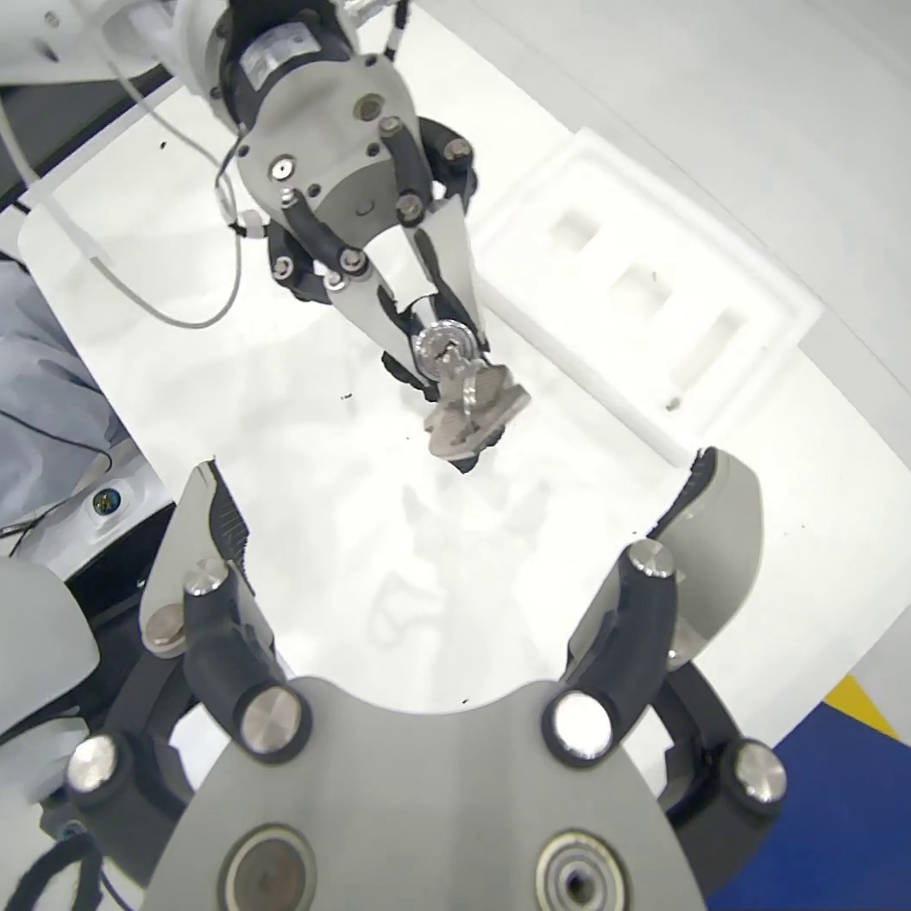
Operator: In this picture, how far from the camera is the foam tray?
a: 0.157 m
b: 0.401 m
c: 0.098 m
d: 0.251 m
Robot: b
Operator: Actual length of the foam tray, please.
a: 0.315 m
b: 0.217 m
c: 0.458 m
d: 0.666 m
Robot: a
